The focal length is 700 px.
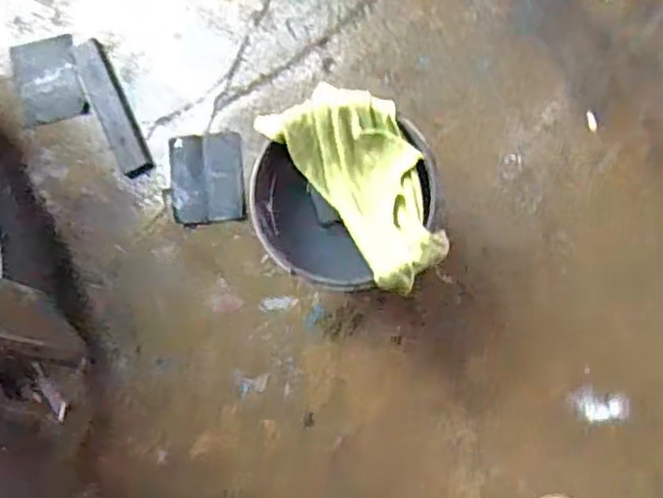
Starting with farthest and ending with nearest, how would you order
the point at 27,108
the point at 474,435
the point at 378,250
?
the point at 27,108 > the point at 474,435 > the point at 378,250

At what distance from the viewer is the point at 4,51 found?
119.1 cm

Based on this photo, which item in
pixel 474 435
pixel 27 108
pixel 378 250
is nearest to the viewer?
pixel 378 250

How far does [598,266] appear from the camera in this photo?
3.425 ft

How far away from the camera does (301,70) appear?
1.111 metres

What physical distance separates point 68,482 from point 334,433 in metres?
0.418

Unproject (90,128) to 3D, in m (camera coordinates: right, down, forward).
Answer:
(-0.395, -0.198, 1.140)

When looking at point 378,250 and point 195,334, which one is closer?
point 378,250

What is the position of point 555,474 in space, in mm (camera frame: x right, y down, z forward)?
(335, 338, 1042)

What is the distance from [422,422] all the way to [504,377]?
0.142 metres

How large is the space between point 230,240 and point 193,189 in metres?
0.101

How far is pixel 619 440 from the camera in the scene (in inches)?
41.02

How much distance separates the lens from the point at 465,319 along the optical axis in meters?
1.046

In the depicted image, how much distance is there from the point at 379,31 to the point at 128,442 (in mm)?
758

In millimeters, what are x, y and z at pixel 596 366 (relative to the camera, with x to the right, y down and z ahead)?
(398, 177, 1045)

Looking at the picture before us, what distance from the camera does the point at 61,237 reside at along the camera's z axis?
3.813 feet

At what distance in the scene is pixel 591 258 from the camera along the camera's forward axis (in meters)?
1.044

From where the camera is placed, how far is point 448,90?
107.9 centimetres

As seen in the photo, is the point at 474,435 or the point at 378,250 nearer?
the point at 378,250

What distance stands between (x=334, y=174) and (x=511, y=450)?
50.7 cm

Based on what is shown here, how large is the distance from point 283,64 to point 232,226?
0.895 ft

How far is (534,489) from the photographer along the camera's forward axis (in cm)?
103.8
